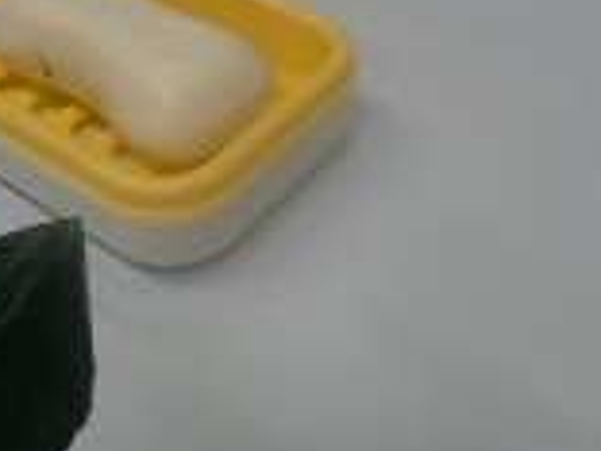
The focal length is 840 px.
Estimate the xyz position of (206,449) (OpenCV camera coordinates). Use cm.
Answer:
(-2.2, 5.4, 20.2)

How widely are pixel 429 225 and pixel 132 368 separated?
0.10 meters

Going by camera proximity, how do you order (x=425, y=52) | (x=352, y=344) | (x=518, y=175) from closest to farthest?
(x=352, y=344)
(x=518, y=175)
(x=425, y=52)

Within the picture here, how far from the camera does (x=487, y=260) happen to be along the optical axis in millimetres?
243

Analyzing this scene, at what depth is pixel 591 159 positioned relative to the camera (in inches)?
10.75

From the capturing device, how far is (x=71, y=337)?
85 mm

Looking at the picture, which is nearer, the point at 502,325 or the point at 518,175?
the point at 502,325

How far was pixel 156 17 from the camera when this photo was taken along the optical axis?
0.808 ft

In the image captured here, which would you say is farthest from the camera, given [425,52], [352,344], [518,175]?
[425,52]

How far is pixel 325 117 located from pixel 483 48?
0.10 m

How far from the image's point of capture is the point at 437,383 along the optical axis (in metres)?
0.21

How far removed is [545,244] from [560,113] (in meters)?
0.06

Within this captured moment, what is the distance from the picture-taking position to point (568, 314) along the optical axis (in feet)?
0.76

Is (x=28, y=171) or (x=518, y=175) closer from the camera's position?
(x=28, y=171)

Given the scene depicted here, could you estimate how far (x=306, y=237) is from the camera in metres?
0.25

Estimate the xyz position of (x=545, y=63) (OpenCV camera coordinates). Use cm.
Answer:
(9.1, -6.0, 30.6)

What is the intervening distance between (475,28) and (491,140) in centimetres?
6.3

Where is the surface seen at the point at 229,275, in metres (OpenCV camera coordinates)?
(-0.020, 0.014, 0.237)

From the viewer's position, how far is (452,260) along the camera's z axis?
242mm

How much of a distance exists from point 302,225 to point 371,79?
0.07 metres

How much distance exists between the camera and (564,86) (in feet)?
0.98

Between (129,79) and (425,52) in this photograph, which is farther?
(425,52)

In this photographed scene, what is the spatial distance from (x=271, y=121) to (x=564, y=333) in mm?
98
